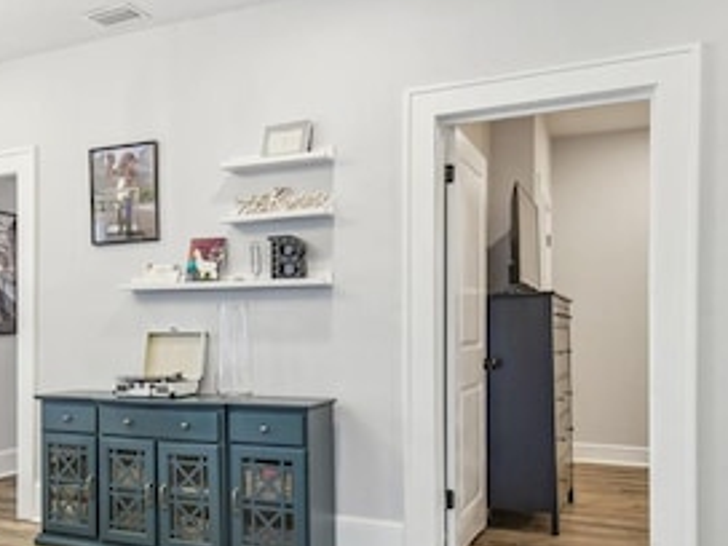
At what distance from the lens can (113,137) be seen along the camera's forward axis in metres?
4.23

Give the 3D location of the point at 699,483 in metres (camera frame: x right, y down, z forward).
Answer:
(1.26, 0.83, 3.25)

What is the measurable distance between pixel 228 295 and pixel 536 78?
174 centimetres

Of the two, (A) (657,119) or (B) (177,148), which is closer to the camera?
(A) (657,119)

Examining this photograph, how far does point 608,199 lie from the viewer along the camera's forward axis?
7.13 m

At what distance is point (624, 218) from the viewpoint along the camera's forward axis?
7.07 metres

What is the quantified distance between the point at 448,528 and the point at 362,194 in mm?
1619

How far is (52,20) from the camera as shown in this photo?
4.00m

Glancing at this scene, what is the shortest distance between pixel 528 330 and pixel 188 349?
1.89 meters

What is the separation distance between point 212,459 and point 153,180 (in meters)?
1.57

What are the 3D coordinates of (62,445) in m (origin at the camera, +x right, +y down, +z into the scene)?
(-1.56, 0.89, 3.74)

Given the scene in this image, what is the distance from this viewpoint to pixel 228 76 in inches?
159

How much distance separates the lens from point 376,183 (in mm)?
3753

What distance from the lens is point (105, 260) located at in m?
4.21

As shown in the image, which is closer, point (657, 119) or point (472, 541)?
point (657, 119)

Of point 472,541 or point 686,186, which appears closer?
point 686,186

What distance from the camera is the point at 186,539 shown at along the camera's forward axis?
350 cm

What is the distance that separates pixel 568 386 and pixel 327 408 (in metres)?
2.11

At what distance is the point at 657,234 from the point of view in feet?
11.1

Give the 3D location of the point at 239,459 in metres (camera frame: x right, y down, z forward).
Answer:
(-0.58, 0.86, 3.46)

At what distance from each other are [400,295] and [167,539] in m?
1.60
